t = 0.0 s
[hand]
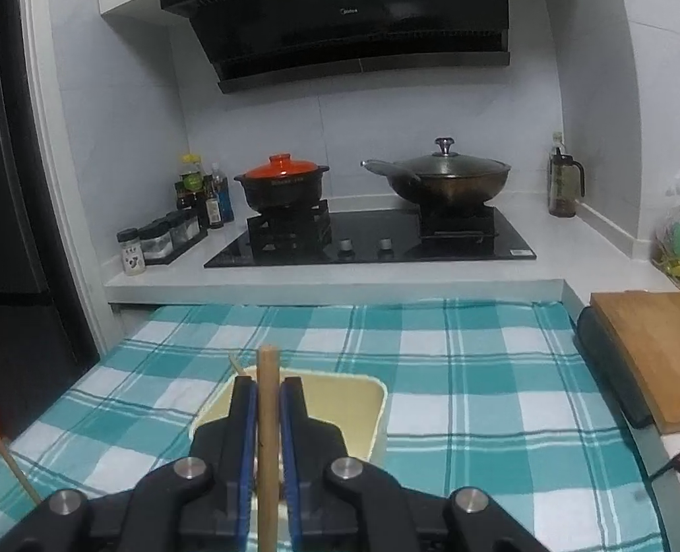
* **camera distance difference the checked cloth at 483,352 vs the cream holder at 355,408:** 211 mm
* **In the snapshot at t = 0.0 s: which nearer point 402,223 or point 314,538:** point 314,538
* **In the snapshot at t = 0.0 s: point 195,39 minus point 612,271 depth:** 456 mm
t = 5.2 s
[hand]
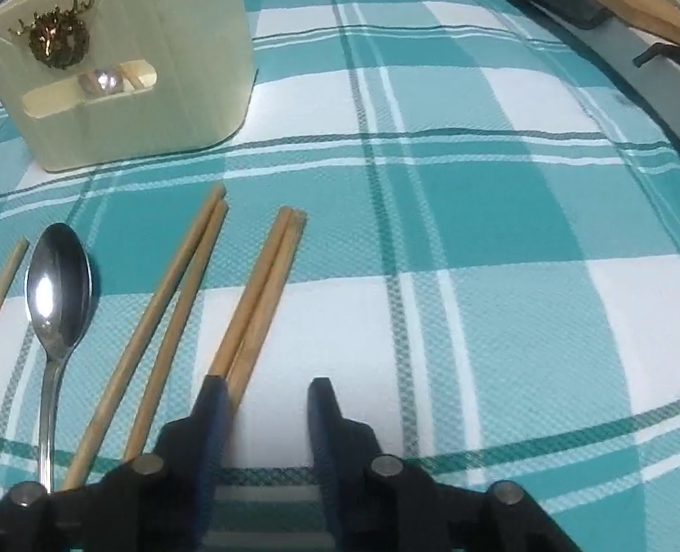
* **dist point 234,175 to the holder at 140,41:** 89 mm
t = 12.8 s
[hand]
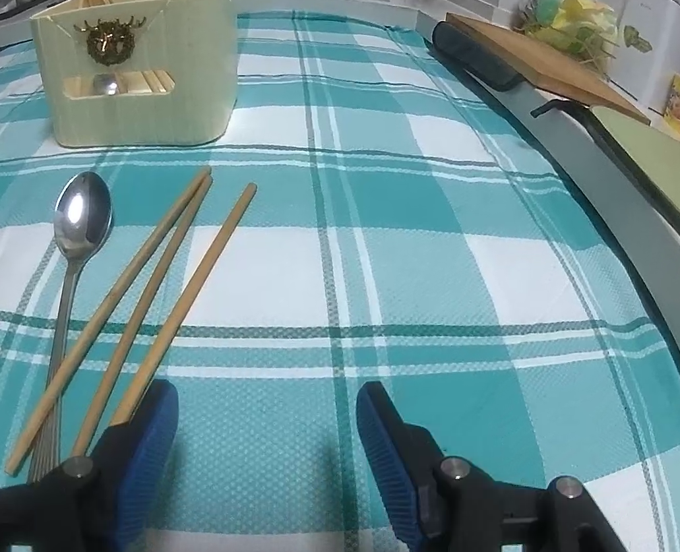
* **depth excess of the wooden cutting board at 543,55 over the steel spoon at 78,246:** 266 mm
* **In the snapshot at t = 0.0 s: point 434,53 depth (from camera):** 1008 mm
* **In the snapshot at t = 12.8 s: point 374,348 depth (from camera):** 197 mm
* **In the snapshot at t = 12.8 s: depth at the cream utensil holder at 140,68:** 242 mm
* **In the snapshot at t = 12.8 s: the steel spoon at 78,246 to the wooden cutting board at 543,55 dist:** 603 mm
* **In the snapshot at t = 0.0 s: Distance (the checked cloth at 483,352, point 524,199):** 783 mm
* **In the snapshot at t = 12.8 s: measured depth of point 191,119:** 282 mm
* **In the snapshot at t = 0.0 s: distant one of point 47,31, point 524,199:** point 524,199
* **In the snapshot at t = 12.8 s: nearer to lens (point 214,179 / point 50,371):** point 50,371
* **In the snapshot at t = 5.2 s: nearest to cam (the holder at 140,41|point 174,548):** point 174,548
